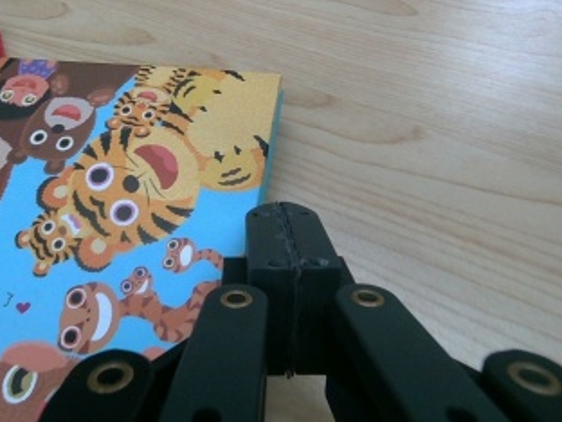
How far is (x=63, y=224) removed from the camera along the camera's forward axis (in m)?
0.118

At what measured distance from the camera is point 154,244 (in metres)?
0.116

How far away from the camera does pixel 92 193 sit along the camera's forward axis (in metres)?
0.125

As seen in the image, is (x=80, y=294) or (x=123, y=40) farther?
(x=123, y=40)

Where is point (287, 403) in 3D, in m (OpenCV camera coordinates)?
(0.001, 0.052, 0.106)

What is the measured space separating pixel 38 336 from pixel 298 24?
0.150 meters

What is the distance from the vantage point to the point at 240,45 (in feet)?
0.535

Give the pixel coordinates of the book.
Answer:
(45, 222)

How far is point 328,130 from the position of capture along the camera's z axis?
144mm

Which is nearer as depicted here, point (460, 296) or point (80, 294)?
point (80, 294)

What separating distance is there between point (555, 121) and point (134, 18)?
0.173 meters

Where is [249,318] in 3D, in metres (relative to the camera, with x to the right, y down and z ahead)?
(-0.005, 0.018, 0.065)

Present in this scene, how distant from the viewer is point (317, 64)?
15.8 centimetres

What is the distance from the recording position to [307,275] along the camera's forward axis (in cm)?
7.4

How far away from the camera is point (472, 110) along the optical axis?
0.478ft

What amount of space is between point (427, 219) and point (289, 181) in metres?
0.046

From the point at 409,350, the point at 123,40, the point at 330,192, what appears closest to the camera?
the point at 409,350

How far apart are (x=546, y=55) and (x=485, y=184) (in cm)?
6.4
